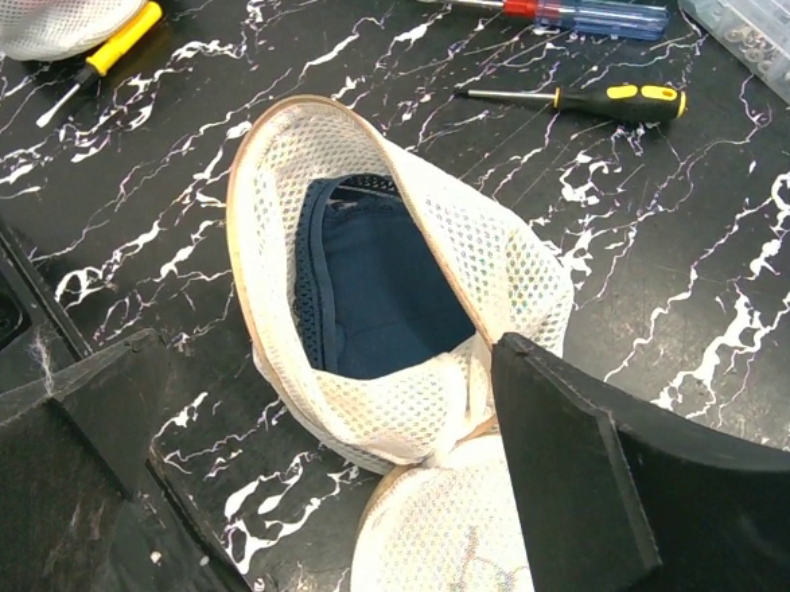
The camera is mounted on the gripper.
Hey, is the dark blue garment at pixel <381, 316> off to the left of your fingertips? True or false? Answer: False.
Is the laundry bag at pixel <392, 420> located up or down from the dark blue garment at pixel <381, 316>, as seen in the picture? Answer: Down.
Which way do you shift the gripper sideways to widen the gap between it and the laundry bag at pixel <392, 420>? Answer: Left.
